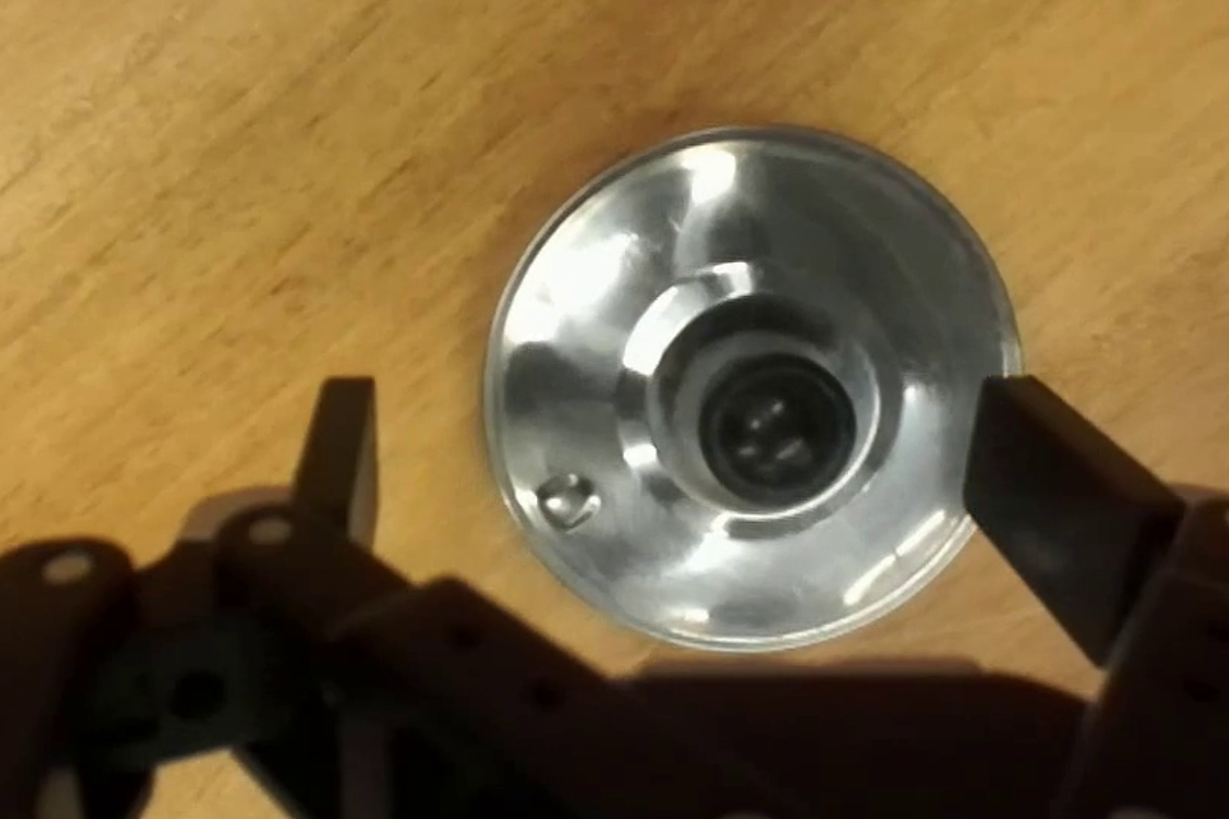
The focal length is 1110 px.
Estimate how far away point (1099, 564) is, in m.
0.131
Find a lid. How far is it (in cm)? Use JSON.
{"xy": [754, 390], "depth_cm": 18.1}
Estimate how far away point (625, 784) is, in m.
0.073
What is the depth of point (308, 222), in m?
0.203
